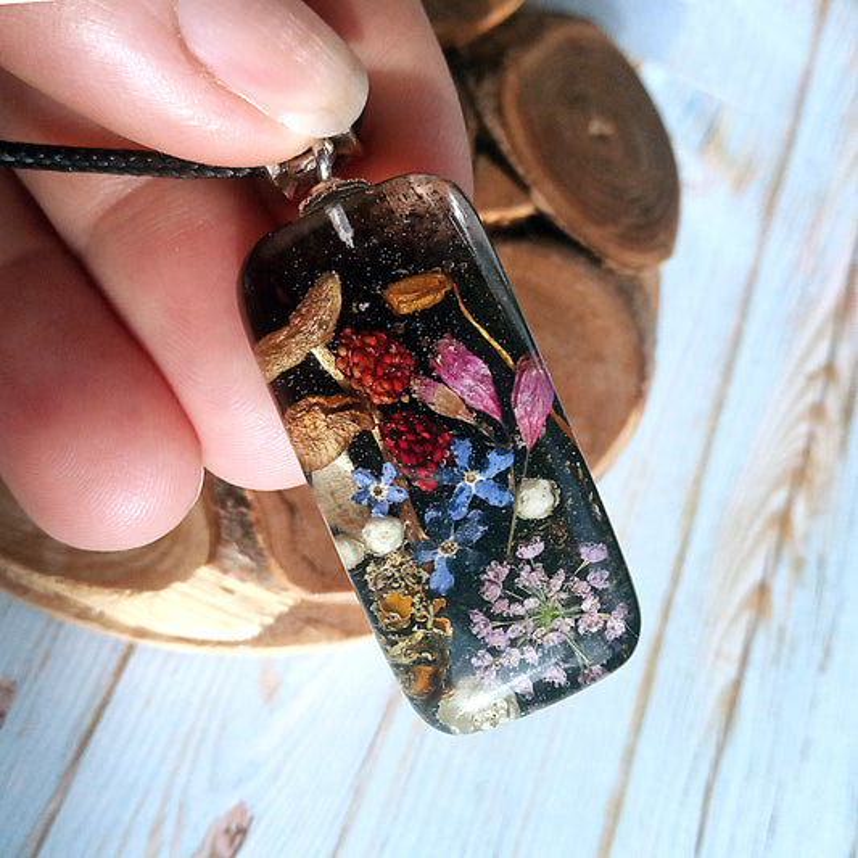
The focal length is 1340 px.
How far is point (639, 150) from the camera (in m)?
0.137
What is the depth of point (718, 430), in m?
0.146
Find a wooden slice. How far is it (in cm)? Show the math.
Pixel: (580, 136)
Edge pixels: (509, 23), (660, 261)
Size in pixels = √((660 - 509)² + (261 - 23)²) = 282 px
True size ≈ 2.9 cm
Depth = focal length · true size / size in pixels = 1340 · 2.9 / 282 = 13.8 cm
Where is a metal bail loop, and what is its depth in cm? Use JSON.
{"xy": [313, 165], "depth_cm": 11.2}
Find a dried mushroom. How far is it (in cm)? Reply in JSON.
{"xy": [303, 329], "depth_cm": 10.4}
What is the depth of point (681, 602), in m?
0.144
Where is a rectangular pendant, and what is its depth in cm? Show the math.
Pixel: (440, 451)
Edge pixels: (334, 190), (541, 702)
Size in pixels = √((541 - 334)² + (702 - 190)²) = 552 px
True size ≈ 4.4 cm
Depth = focal length · true size / size in pixels = 1340 · 4.4 / 552 = 10.7 cm
